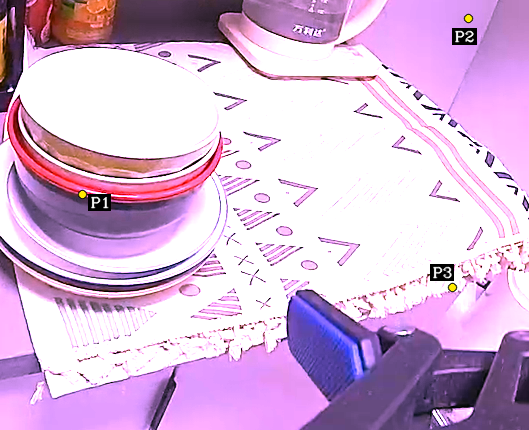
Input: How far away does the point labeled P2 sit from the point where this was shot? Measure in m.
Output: 1.237
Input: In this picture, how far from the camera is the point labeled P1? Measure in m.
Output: 0.363
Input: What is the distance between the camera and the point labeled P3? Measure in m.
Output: 0.617
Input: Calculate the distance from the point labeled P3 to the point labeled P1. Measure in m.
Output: 0.425
